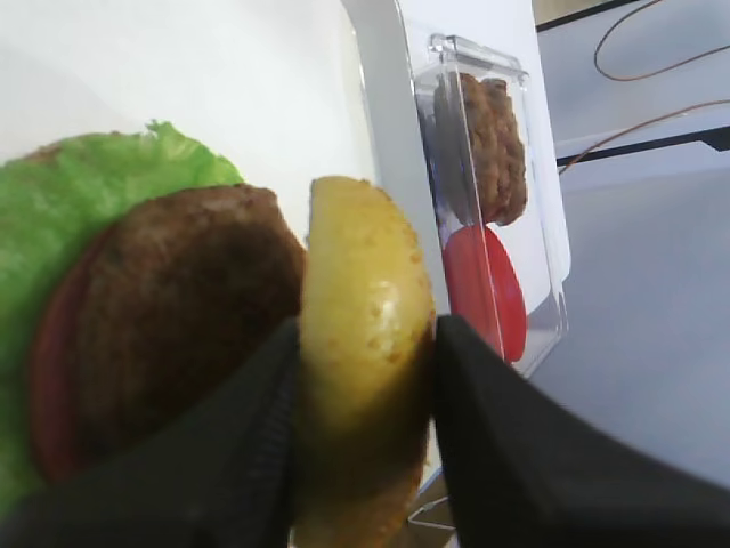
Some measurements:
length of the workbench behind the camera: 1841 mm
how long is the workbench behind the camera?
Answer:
the workbench behind the camera is 1841 mm long.
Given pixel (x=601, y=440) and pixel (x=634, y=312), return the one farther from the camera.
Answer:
pixel (x=634, y=312)
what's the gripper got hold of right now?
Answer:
it's holding a yellowish, rounded piece that looks like food.
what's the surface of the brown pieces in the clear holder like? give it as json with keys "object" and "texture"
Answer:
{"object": "brown pieces in the clear holder", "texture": "bumpy"}
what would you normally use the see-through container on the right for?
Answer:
holding and storing things
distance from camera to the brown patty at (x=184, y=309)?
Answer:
roughly 0.128 m
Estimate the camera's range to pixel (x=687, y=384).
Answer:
roughly 1.469 m
